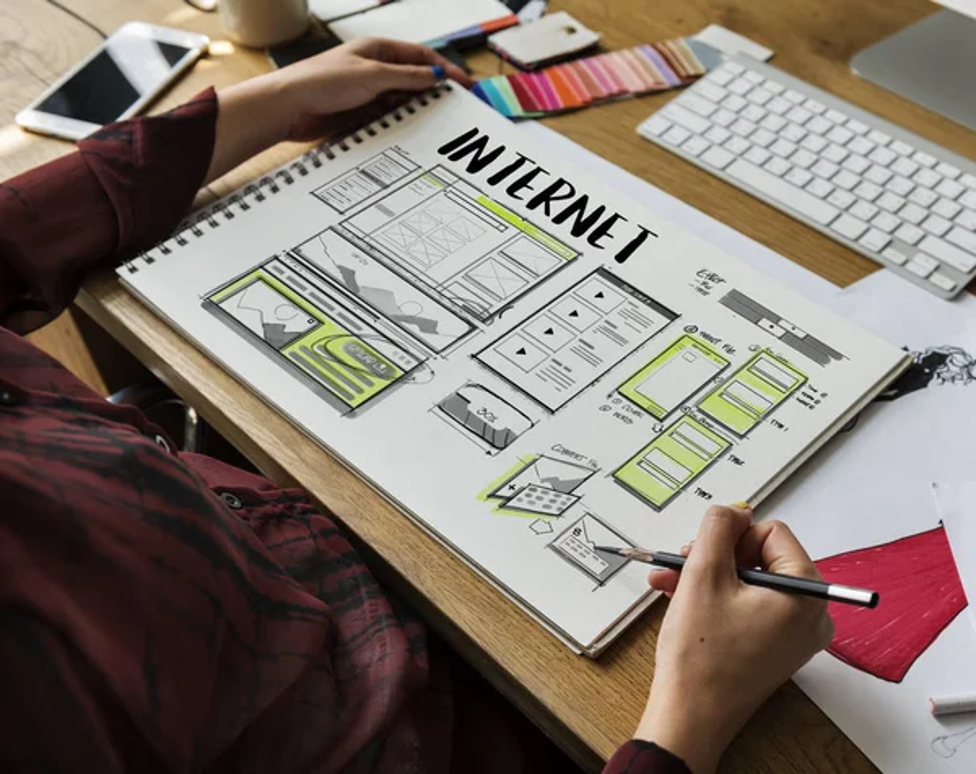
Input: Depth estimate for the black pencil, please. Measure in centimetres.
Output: 80.0 centimetres
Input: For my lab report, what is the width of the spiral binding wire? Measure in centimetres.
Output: 1.2 centimetres
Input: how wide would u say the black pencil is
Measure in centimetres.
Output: 0.7 centimetres
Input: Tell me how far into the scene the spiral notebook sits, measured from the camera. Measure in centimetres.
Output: 91.3 centimetres
